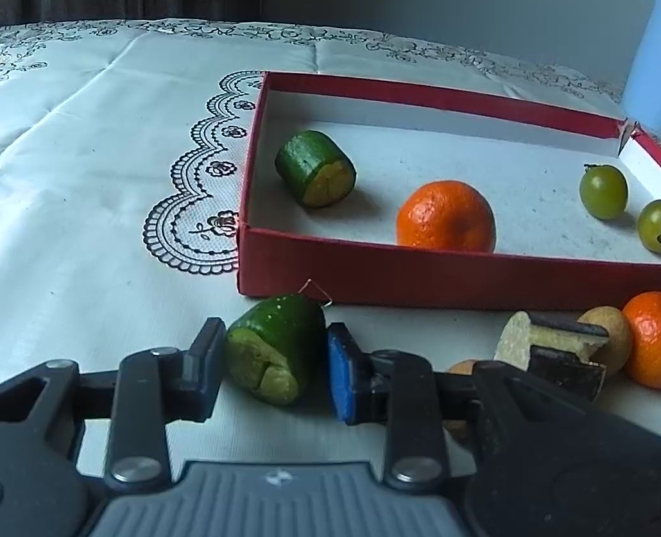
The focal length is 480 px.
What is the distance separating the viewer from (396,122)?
33.3 centimetres

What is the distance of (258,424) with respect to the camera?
0.146 metres

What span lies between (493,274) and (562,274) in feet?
0.109

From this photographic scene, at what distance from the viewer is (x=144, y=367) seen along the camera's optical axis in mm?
94

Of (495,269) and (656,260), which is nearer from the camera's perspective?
(495,269)

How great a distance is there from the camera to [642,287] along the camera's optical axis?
0.642 feet

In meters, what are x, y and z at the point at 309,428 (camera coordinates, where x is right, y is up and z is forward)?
(-0.006, -0.052, 0.149)

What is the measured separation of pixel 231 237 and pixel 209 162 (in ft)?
0.236

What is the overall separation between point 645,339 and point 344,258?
13.3cm

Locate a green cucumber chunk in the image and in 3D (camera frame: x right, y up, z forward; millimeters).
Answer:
(316,169), at (-7, 47, 226)

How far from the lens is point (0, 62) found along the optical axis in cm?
38.5

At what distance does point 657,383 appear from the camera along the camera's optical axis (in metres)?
0.168

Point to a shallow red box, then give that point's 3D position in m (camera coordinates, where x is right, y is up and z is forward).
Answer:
[484, 281], at (0.063, -0.006, 0.188)

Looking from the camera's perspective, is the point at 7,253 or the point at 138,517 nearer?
the point at 138,517

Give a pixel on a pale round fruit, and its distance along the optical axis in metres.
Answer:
(617, 338), 0.164 metres

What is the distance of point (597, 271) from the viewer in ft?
0.614

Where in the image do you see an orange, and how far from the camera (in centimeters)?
(446, 215), 18.8 centimeters

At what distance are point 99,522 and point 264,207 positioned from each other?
197mm

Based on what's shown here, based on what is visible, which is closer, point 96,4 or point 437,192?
point 437,192

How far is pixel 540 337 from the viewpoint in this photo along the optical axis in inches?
6.01

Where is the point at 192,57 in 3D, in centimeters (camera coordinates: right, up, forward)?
(-13.4, 20.8, 42.7)
